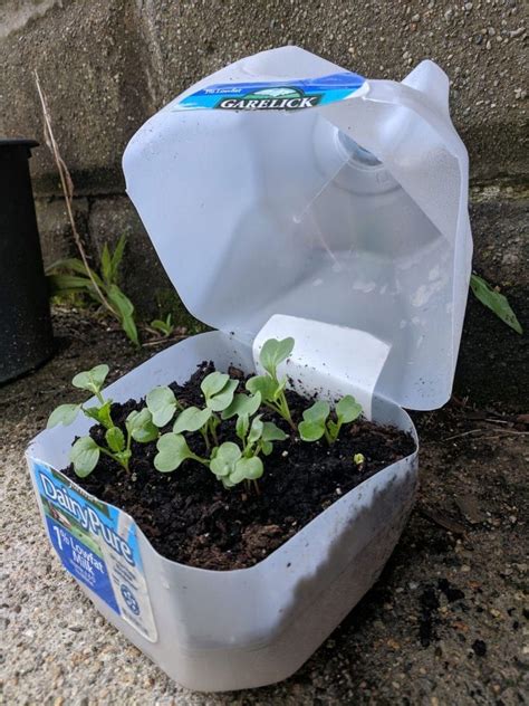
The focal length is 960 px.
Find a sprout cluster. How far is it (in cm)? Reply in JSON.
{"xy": [207, 421], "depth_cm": 38.4}
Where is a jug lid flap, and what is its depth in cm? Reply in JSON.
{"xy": [315, 208], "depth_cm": 43.4}
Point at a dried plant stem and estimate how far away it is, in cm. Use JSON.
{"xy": [67, 189], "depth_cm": 65.9}
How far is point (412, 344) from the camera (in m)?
0.410
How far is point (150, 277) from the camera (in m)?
0.619
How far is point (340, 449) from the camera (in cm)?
39.0
